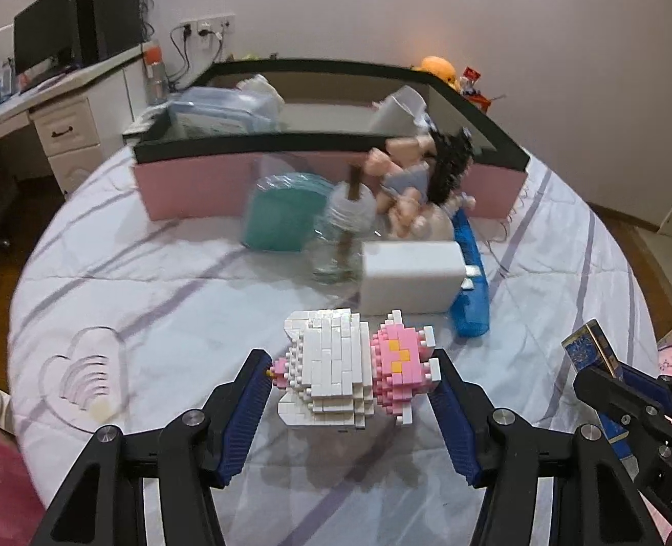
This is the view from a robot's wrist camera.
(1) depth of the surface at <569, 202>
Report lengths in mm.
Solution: Roughly 273mm.
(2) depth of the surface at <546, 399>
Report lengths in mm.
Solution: Somewhere near 134mm.
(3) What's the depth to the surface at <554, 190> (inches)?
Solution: Somewhere near 11.1in.
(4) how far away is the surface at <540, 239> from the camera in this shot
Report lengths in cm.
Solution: 22.1cm from the camera.
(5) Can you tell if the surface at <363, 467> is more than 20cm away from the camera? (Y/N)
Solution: N
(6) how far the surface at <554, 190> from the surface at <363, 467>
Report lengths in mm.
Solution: Looks like 336mm.
